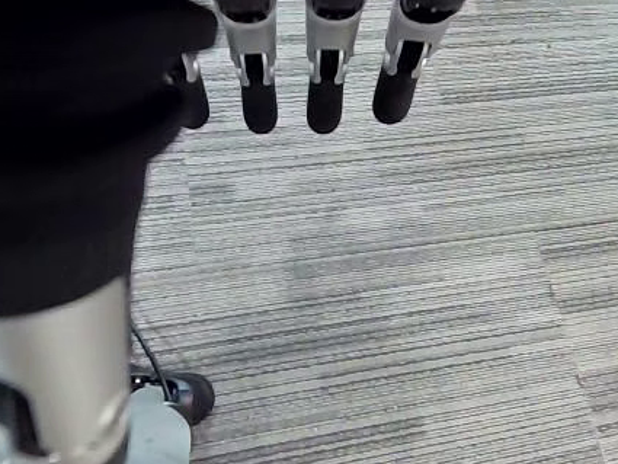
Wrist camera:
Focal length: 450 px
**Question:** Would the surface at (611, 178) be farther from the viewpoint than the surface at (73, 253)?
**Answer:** yep

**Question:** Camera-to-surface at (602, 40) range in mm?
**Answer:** 763 millimetres

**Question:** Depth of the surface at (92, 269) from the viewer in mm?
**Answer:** 105 millimetres

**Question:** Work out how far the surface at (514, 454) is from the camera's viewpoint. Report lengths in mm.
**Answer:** 568 millimetres

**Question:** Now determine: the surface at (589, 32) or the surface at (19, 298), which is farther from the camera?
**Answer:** the surface at (589, 32)

